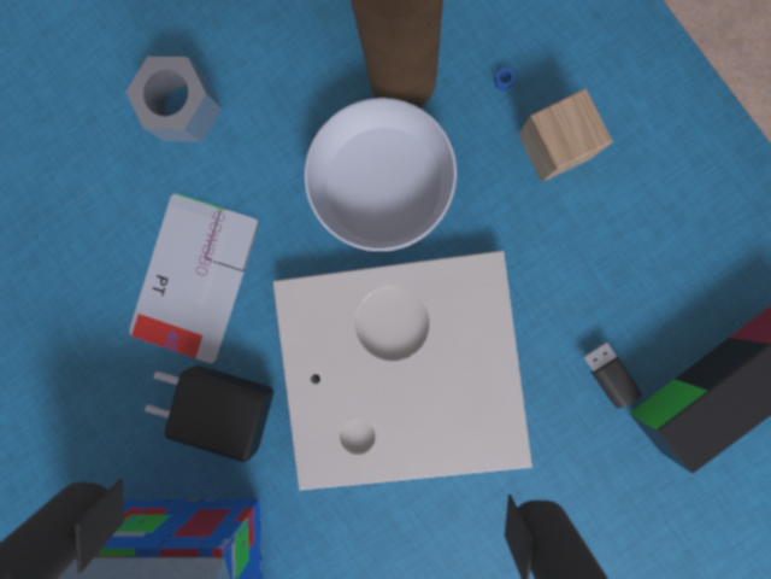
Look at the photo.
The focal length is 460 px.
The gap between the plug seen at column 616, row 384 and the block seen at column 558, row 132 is 0.091 metres.
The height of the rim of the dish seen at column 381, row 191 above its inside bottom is 0.022 metres.
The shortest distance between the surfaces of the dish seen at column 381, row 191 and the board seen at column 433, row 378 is 0.009 metres.
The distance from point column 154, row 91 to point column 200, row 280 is 0.107 metres.
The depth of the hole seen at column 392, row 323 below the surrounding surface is 0.006 metres.
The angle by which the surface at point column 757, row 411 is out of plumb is 90°.
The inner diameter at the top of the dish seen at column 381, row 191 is 0.073 metres.
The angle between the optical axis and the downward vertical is 4°.
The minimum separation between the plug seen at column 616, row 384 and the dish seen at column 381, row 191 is 0.104 metres.
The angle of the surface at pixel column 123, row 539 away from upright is 0°.
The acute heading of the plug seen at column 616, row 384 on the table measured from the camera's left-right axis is 56°.
